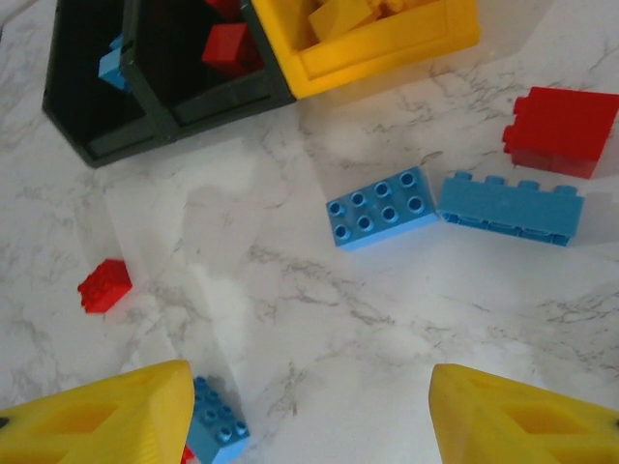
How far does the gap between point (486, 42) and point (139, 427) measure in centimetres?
27.0

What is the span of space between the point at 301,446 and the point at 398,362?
8.8 centimetres

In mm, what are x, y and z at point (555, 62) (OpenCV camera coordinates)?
(141, -99, 215)

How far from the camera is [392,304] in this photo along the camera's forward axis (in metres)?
0.236

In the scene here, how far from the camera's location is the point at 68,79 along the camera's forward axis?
14.25 inches

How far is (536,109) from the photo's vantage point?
0.187 m

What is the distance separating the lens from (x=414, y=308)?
0.229 metres

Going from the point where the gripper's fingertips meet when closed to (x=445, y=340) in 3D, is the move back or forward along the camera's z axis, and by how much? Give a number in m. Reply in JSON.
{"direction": "forward", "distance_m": 0.124}

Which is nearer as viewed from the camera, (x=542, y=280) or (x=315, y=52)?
(x=542, y=280)

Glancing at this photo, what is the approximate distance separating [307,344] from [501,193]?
0.154 m

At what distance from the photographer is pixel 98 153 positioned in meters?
0.370

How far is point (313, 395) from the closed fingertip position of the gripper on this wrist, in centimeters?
17.2

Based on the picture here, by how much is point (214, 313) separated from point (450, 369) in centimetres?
24.8

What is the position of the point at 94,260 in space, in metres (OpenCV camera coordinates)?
(-0.227, 0.027, 0.399)

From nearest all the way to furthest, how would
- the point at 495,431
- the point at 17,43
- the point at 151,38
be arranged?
the point at 495,431
the point at 151,38
the point at 17,43

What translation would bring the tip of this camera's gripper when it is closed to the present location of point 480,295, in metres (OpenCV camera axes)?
(0.095, -0.002, 0.120)

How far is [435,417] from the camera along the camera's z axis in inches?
3.51

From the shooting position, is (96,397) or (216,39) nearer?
(96,397)

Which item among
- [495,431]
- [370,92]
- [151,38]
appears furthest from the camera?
[151,38]

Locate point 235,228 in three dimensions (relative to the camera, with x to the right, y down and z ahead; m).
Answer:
(-0.060, -0.005, 0.310)

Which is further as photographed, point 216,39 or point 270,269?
point 216,39

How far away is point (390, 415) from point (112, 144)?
33.0 centimetres

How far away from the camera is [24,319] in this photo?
0.444m

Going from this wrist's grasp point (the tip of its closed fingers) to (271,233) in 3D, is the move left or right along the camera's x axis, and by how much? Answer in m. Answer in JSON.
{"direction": "left", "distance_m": 0.030}

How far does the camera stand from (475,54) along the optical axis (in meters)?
0.239

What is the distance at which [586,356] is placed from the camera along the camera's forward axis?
18.5cm

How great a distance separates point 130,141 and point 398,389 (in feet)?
1.004
